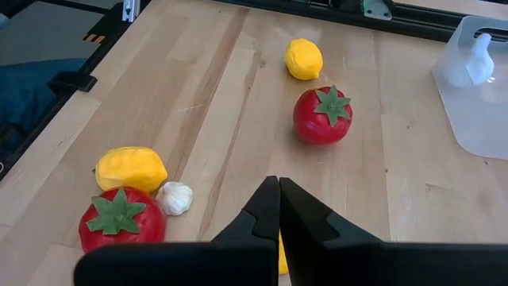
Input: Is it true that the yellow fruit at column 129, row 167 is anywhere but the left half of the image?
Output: no
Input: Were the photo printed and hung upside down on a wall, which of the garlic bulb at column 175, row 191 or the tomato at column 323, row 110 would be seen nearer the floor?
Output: the tomato
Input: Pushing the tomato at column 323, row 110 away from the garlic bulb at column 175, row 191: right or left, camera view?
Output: right
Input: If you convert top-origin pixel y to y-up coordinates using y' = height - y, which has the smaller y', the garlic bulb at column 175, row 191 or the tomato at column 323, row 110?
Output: the garlic bulb
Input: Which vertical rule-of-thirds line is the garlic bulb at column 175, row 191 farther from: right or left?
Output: right
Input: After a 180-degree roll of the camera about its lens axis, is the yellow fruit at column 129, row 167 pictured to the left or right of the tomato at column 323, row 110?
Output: right
